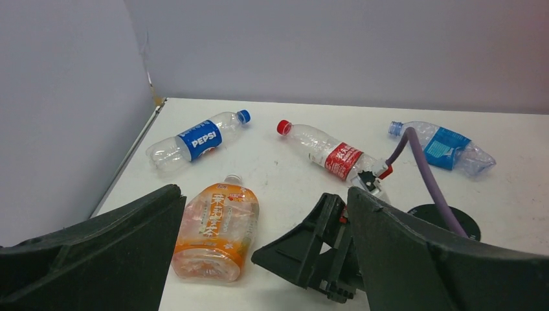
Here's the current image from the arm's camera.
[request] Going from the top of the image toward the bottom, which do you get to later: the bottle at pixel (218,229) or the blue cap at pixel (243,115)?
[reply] the bottle
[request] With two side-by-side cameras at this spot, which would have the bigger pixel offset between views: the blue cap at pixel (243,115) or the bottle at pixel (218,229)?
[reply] the bottle
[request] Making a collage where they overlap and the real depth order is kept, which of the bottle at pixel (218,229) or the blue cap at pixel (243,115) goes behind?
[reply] the blue cap
